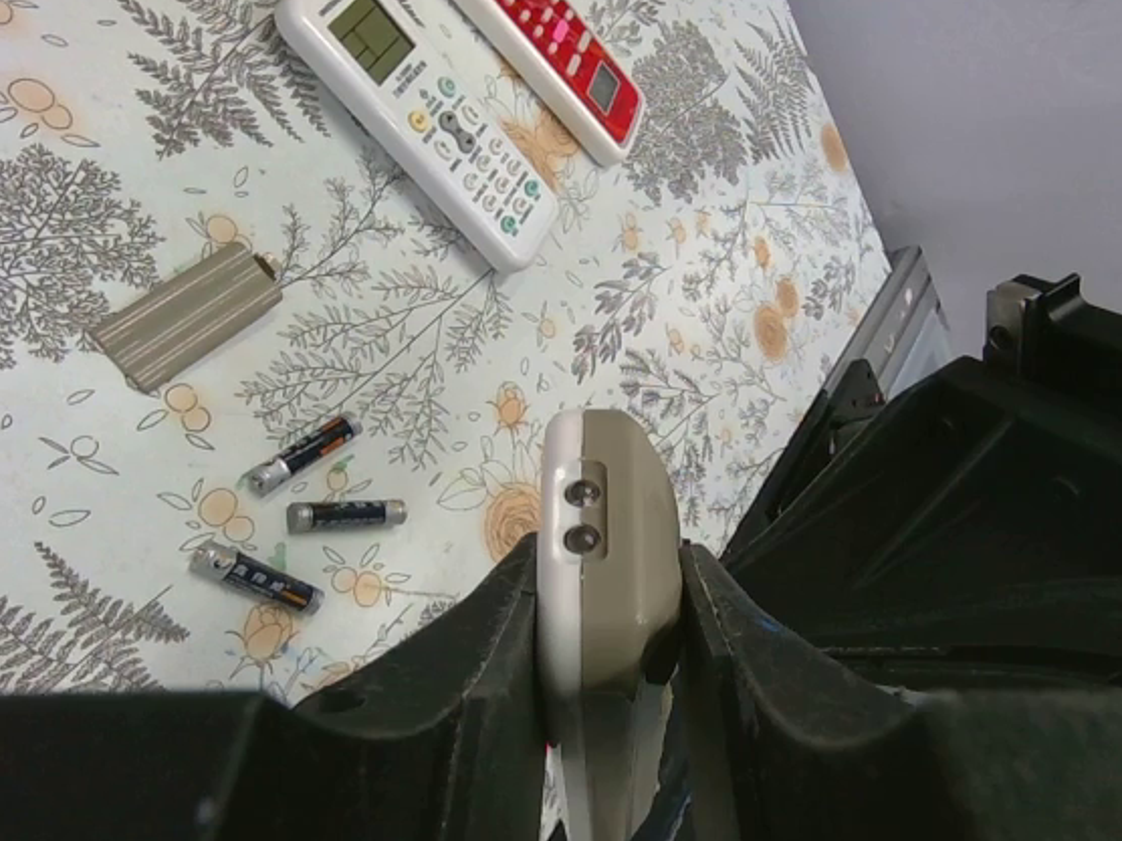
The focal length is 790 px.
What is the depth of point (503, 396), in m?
0.351
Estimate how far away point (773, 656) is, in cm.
8.9
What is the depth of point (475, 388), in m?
0.341
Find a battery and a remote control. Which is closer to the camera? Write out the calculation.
Battery: pixel (212, 559), depth: about 24.4 cm
Remote control: pixel (340, 19), depth: about 28.8 cm
Depths: 24.4 < 28.8
Answer: battery
